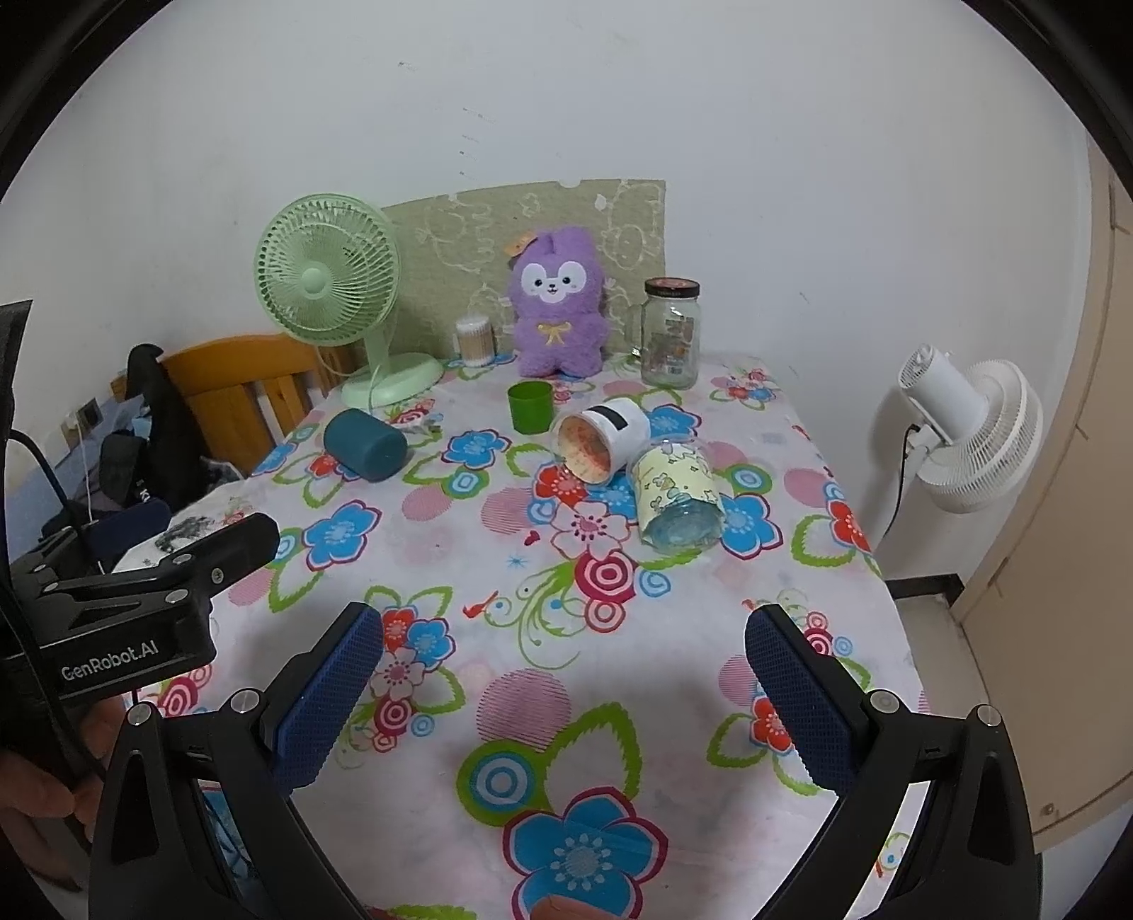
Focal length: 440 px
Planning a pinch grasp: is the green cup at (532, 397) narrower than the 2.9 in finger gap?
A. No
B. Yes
B.
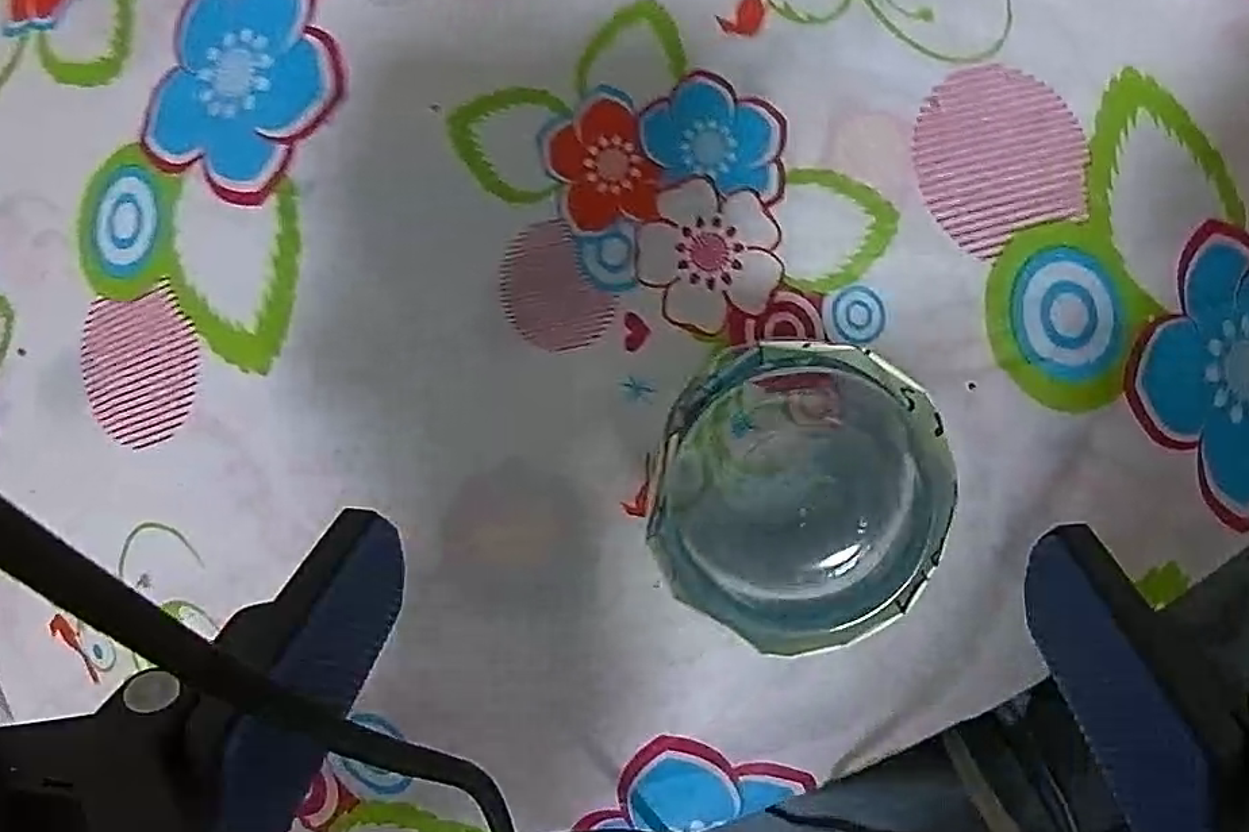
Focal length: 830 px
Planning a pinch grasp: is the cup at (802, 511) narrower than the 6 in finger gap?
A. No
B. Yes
B.
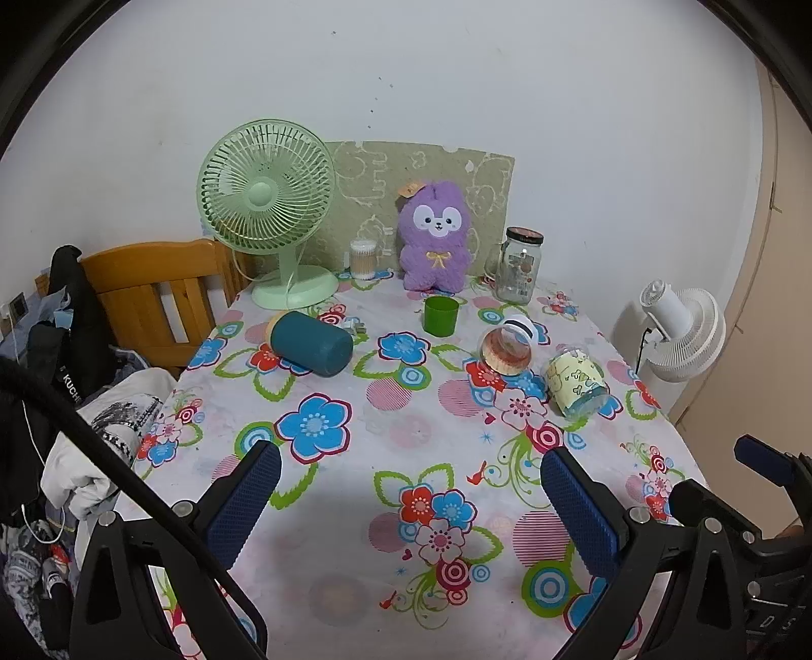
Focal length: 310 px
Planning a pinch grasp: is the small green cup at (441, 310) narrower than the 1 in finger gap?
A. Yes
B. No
B.
